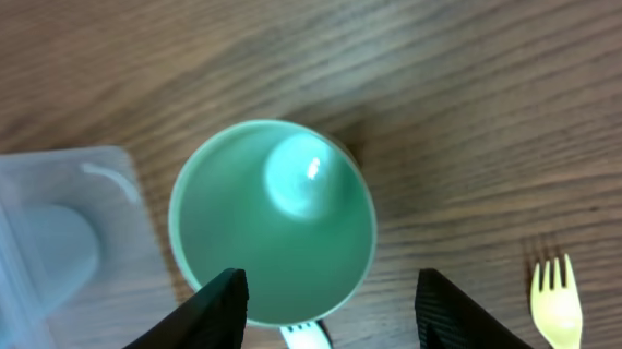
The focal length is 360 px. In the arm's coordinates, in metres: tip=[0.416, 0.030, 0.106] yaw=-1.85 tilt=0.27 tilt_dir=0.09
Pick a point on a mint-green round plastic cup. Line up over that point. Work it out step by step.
Mint-green round plastic cup: pixel (271, 212)
Going straight down, the gripper lands at: (344, 194)
Gap right in the image ≈ -0.039 m
Gap up in the image ≈ -0.010 m
Image right, in the arm's axes = (cos(yaw), sin(yaw)) = (cos(-1.85), sin(-1.85)) = (-0.276, -0.961)
Image up, in the arm's axes = (-sin(yaw), cos(yaw)) = (0.961, -0.276)
Move = gap right × image right + gap up × image up = -0.039 × (-0.276, -0.961) + (-0.010) × (0.961, -0.276) = (0.001, 0.040) m
New position = tip + move = (0.416, 0.030) + (0.001, 0.040) = (0.417, 0.070) m
Length of the move = √(0.001² + 0.040²) = 0.040 m
Lined up before the move (within 0.02 m)? 0.040 ≥ 0.02, so no
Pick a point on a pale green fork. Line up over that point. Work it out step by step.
Pale green fork: pixel (554, 302)
Going straight down, the gripper lands at: (344, 194)
Gap right in the image ≈ 0.118 m
Gap up in the image ≈ -0.061 m
Image right, in the arm's axes = (cos(yaw), sin(yaw)) = (cos(-1.85), sin(-1.85)) = (-0.276, -0.961)
Image up, in the arm's axes = (-sin(yaw), cos(yaw)) = (0.961, -0.276)
Move = gap right × image right + gap up × image up = 0.118 × (-0.276, -0.961) + (-0.061) × (0.961, -0.276) = (-0.091, -0.097) m
New position = tip + move = (0.416, 0.030) + (-0.091, -0.097) = (0.325, -0.067) m
Length of the move = √((-0.091)² + (-0.097)²) = 0.133 m
Lined up before the move (within 0.02 m)? 0.133 ≥ 0.02, so no
